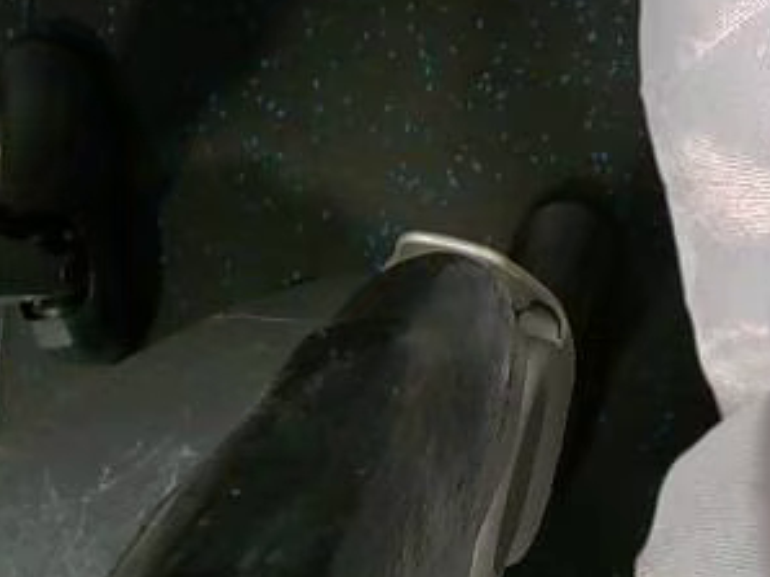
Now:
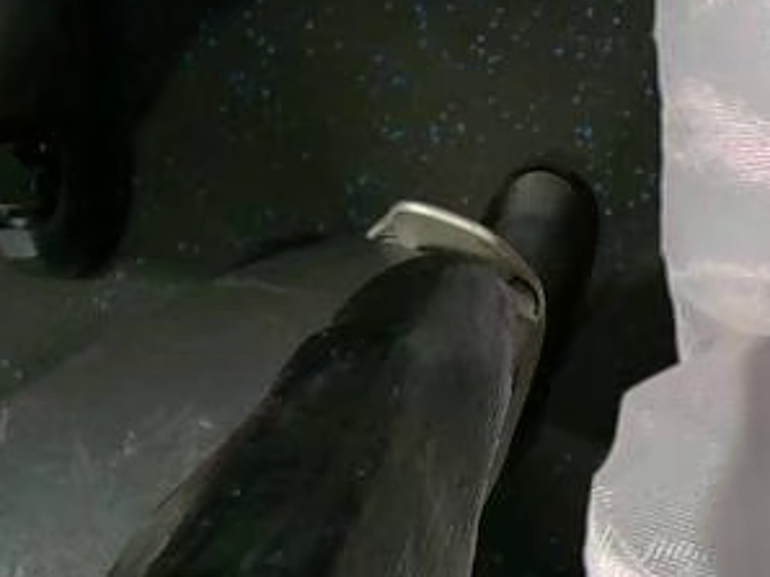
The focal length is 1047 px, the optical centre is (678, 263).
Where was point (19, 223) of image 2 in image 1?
[52, 313]
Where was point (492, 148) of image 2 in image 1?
[509, 185]
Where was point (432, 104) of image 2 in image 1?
[446, 148]
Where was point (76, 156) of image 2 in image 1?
[101, 241]
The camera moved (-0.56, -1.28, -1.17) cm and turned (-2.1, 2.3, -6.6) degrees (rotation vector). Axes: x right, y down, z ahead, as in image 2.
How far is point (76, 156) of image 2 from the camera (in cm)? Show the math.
Same point in image 1: (101, 241)
Lens distortion: small
Without the rotation = (101, 241) rotated by (2.1, -2.3, 6.6) degrees = (52, 131)
Parallax in y = 131 − 156 = -25 px
Pixels from centre = 131 − 263 = -132 px
Depth = (focal length × move down − pixels from centre × move ahead) ÷ parallax = (1047 × (-1.28) − (-132) × (-1.17)) ÷ (-25) = (-1340.16 − 154.44) ÷ (-25) = -1494.6 ÷ (-25) = 59.8 cm
